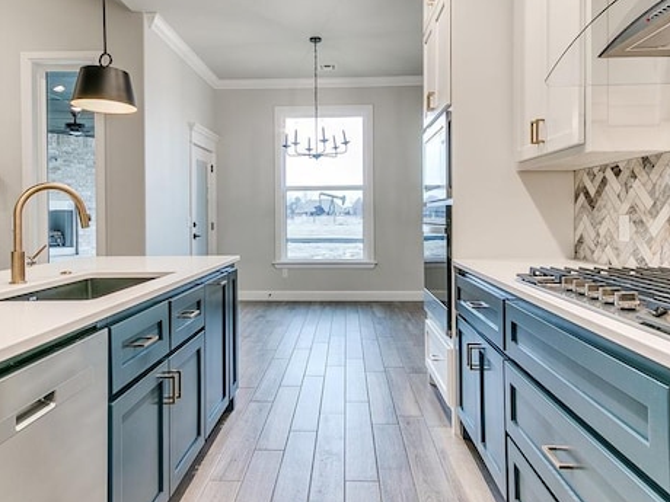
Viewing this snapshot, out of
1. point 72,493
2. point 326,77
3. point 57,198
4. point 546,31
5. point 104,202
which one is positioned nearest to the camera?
point 72,493

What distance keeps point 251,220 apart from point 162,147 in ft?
6.60

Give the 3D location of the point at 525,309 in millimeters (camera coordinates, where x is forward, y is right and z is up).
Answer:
(1570, 594, -179)

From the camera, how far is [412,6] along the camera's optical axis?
13.2 ft

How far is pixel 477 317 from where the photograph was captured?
2.13 meters

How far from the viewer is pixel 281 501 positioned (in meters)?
2.00

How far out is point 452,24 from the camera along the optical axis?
2.48 metres

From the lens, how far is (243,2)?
3.92 metres

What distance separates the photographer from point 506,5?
246cm

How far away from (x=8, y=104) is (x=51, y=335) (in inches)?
160

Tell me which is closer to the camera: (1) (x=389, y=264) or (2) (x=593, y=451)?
(2) (x=593, y=451)

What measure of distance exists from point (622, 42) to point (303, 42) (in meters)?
3.86

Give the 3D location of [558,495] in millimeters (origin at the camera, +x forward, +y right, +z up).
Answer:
(1364, 590, -643)

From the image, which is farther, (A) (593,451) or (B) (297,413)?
(B) (297,413)

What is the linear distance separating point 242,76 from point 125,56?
6.79ft

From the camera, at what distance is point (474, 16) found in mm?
2458

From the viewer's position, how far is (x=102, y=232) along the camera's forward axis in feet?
13.9

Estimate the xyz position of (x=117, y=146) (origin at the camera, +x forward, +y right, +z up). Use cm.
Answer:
(416, -189, 91)

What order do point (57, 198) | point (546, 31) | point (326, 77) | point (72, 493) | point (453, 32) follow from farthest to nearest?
point (57, 198)
point (326, 77)
point (453, 32)
point (546, 31)
point (72, 493)

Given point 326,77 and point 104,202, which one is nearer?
point 104,202

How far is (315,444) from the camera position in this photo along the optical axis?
248cm

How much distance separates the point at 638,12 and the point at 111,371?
176 cm

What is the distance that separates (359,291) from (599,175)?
4.25 m
